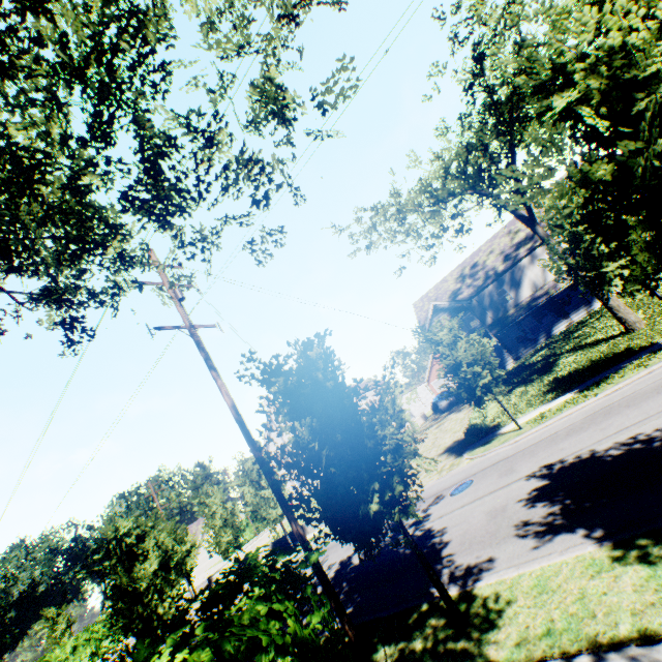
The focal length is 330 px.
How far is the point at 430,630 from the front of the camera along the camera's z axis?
6.35 meters

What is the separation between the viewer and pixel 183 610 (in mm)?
4266

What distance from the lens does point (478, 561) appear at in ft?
25.3

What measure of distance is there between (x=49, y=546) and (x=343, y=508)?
4269 inches

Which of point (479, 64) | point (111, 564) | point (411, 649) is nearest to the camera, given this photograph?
point (411, 649)

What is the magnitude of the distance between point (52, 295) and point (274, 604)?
6.28 metres

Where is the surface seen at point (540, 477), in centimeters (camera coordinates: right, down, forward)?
(607, 424, 959)

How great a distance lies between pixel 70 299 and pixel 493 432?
1850 cm

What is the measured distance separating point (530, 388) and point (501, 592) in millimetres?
16183

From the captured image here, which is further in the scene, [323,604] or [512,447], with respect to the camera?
[512,447]

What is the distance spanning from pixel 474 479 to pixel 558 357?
12767 millimetres

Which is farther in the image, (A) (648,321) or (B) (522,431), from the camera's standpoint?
(A) (648,321)

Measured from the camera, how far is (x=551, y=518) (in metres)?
7.41

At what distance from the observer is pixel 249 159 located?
662cm

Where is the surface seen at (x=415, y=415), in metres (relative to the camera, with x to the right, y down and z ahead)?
(10.88, 10.88, 42.72)

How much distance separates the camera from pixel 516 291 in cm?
2950

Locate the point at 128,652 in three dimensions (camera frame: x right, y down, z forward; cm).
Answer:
(-686, 1090, 1123)

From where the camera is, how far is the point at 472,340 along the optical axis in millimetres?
15805

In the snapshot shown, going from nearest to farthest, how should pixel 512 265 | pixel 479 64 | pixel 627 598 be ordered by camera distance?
pixel 627 598, pixel 479 64, pixel 512 265

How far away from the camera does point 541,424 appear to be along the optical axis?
538 inches

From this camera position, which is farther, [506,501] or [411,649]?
[506,501]

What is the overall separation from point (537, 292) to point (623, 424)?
871 inches

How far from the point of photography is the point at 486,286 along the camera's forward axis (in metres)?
30.4
